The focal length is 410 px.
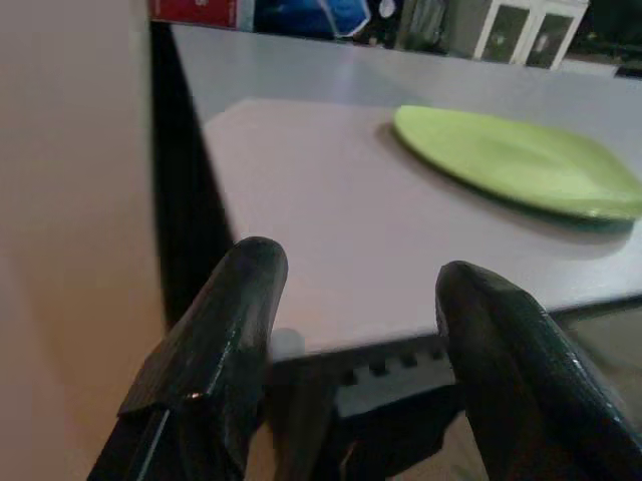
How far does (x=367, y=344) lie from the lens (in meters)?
0.177

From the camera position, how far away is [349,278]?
0.209m

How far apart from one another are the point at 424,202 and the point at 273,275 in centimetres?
23.1

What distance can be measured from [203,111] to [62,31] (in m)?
0.158

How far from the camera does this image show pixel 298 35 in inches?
35.07

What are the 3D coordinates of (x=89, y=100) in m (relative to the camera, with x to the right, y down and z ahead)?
(-0.138, -0.083, 0.239)

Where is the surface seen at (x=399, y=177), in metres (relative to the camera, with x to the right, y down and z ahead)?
(0.061, -0.052, 0.330)

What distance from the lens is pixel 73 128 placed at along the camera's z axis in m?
0.245

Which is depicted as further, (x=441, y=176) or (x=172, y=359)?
(x=441, y=176)

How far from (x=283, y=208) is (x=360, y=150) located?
0.139 m

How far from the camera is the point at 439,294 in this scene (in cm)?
10.1

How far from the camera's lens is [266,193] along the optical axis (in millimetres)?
266

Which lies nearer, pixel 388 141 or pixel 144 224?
pixel 144 224

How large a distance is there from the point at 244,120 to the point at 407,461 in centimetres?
82.1

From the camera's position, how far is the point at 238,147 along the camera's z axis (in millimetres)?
319

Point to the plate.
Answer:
(516, 159)

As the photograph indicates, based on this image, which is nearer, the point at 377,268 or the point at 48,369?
the point at 377,268

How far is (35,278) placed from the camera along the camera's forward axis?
30.2 centimetres
